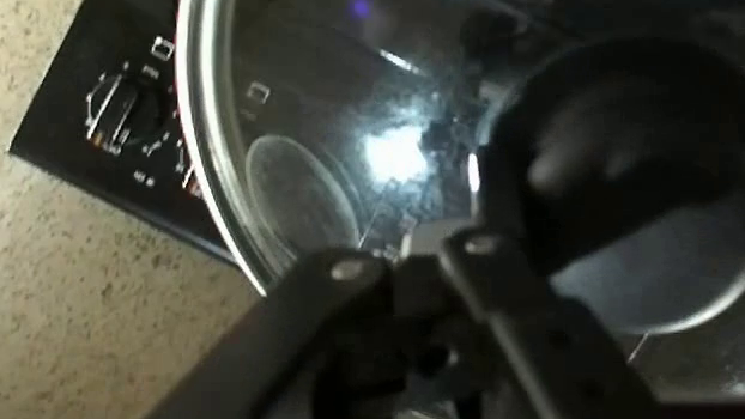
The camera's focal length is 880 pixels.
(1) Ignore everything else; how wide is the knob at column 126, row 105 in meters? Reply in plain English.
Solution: 0.054 meters
